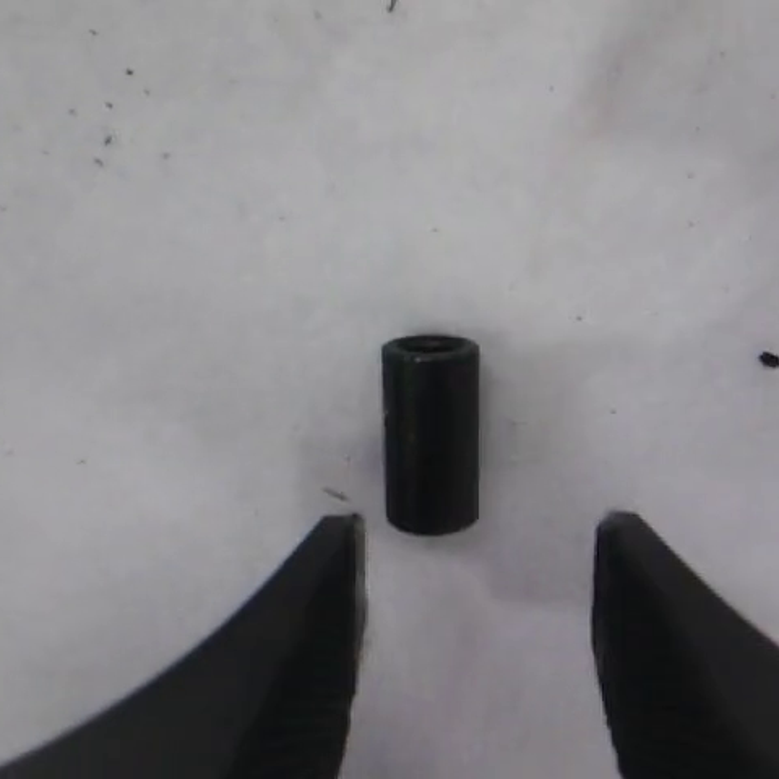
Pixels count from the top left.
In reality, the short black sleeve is 2 cm wide.
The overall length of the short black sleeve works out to 4 cm.
